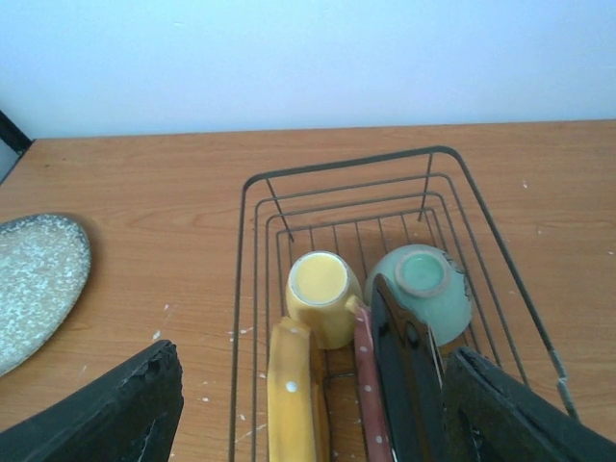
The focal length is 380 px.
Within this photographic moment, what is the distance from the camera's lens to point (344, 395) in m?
0.399

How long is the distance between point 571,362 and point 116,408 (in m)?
0.454

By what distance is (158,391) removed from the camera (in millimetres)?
82

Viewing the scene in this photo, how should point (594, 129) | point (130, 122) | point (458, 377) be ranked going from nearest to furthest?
point (458, 377) → point (594, 129) → point (130, 122)

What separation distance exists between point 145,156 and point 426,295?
1.808ft

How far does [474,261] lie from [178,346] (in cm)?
38.1

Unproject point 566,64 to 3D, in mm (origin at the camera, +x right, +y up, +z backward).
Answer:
(356, 228, -513)

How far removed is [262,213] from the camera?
0.562 m

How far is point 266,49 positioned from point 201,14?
9.9 cm

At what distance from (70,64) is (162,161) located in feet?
0.693

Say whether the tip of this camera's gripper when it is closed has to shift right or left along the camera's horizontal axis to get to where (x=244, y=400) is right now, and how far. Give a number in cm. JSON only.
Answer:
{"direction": "left", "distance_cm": 7.0}

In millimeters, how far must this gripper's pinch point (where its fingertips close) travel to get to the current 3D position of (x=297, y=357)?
170

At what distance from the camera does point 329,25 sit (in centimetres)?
51.3

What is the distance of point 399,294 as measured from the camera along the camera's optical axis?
38.4 cm

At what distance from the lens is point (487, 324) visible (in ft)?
1.315

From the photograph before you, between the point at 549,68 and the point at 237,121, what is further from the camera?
the point at 237,121

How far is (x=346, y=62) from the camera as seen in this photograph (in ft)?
1.818

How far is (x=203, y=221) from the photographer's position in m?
0.569

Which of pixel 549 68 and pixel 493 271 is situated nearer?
pixel 493 271

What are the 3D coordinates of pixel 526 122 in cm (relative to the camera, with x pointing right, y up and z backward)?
(34.5, 16.7, -58.6)

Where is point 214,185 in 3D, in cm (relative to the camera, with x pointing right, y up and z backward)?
(-15.1, 7.1, -61.0)

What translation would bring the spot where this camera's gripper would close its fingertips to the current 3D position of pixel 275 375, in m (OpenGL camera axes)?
(-0.022, -0.061, -0.143)

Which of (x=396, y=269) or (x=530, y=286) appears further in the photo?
(x=530, y=286)

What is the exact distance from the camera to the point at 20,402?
448mm

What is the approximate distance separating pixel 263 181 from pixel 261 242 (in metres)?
0.115

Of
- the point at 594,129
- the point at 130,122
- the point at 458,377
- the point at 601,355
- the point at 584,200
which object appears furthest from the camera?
the point at 130,122

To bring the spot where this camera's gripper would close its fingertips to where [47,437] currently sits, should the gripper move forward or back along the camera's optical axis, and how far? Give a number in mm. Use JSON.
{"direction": "back", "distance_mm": 43}
